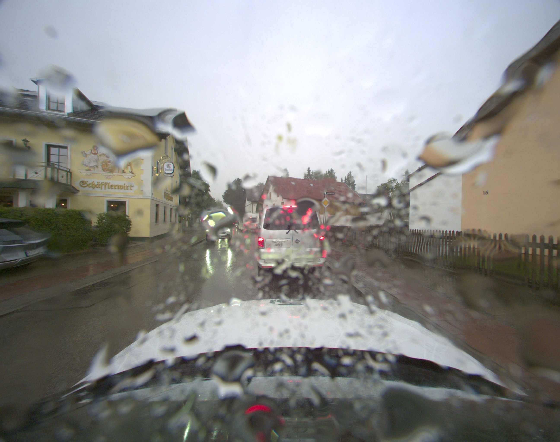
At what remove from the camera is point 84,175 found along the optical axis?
1209cm

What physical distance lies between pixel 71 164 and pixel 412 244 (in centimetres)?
1746

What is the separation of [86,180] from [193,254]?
849cm

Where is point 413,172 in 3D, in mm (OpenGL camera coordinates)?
(14730, 5351, -23838)

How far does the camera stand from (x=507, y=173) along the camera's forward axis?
22.0ft

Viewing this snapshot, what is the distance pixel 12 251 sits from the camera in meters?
5.55

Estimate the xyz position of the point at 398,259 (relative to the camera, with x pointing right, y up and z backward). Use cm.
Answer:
(397, -137, -727)

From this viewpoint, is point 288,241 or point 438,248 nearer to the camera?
point 288,241

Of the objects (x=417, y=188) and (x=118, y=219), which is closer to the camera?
(x=118, y=219)

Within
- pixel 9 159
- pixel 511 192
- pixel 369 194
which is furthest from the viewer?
pixel 369 194

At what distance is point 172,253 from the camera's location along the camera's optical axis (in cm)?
1043

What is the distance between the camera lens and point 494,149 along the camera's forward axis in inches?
276

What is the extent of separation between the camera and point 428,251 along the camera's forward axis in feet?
20.1

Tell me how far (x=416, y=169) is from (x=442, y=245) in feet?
71.0

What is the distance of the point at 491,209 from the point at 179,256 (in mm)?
12256

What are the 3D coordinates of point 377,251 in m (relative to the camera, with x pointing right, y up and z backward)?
(3.96, -1.33, -8.91)

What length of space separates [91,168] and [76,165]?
70 cm

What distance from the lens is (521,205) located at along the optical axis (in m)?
6.37

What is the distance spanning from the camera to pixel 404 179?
24.6 m

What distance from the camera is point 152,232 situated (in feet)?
44.8

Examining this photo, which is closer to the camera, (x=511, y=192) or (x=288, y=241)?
(x=288, y=241)

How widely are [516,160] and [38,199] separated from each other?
2123 centimetres

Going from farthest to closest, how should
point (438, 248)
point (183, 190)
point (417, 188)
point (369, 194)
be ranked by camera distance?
1. point (183, 190)
2. point (369, 194)
3. point (417, 188)
4. point (438, 248)
